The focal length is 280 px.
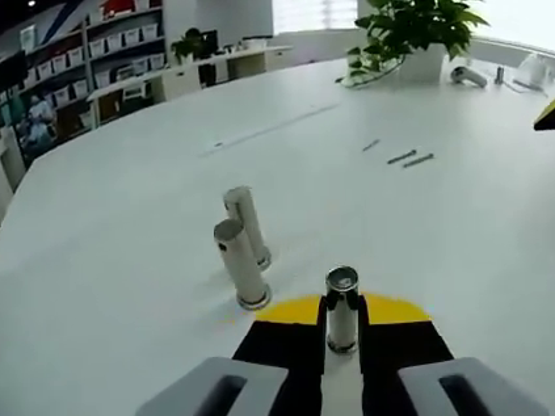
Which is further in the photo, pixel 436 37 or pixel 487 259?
pixel 436 37

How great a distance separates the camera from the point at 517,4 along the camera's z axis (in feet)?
3.488

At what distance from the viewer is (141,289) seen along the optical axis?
0.692ft

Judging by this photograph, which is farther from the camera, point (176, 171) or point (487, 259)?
point (176, 171)

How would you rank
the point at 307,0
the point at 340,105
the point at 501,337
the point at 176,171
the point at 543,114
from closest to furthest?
the point at 501,337
the point at 543,114
the point at 176,171
the point at 340,105
the point at 307,0

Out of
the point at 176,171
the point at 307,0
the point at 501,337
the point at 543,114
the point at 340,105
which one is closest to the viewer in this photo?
the point at 501,337

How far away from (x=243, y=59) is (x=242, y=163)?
134.85 inches

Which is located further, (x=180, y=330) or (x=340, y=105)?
(x=340, y=105)

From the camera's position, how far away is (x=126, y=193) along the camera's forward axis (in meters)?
0.352

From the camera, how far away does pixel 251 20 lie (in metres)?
3.961

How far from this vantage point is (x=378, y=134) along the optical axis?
39.1 centimetres

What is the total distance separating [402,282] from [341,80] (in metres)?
0.628

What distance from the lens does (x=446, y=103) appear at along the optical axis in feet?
1.638

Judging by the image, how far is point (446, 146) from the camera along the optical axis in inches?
13.05

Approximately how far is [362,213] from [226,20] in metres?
5.713

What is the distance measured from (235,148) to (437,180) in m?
0.291

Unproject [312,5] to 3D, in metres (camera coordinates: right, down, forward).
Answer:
(0.328, -2.557, 2.843)

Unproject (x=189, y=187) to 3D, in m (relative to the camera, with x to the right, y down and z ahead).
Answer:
(-0.112, -0.024, 0.339)

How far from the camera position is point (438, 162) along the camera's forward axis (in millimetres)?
301

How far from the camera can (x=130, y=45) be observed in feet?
12.159

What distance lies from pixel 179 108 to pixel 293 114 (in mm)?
405

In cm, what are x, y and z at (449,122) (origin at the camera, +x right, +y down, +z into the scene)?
(30.0, -14.8, 40.4)

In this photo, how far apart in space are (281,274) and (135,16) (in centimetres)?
534.2
